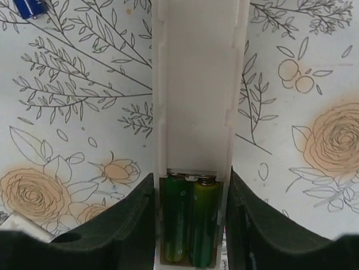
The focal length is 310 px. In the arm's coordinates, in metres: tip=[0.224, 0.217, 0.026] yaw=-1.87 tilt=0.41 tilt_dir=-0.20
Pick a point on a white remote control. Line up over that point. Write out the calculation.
White remote control: at (198, 55)
Spot straight below the gripper: (191, 178)
Error right in the image ~ 0.004 m
Error up in the image ~ 0.062 m
Image right, in the arm's axes = (cos(yaw), sin(yaw)) = (cos(-1.87), sin(-1.87)) = (-0.295, -0.956)
Image up, in the arm's axes = (-sin(yaw), cos(yaw)) = (0.956, -0.295)
Move = error right * image right + error up * image up = 0.004 * (-0.295, -0.956) + 0.062 * (0.956, -0.295) = (0.058, -0.022) m
Goal = tip + move = (0.224, 0.217) + (0.058, -0.022) = (0.282, 0.195) m
Length of the move = sqrt(0.058**2 + (-0.022)**2) = 0.062 m
Lined up already (within 0.02 m)? 0.062 >= 0.02, so no
